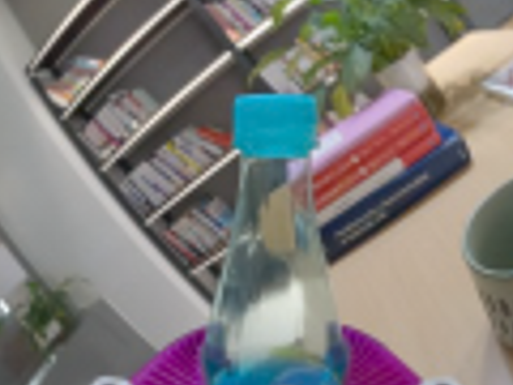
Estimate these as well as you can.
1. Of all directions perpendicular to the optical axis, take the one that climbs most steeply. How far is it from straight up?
10°
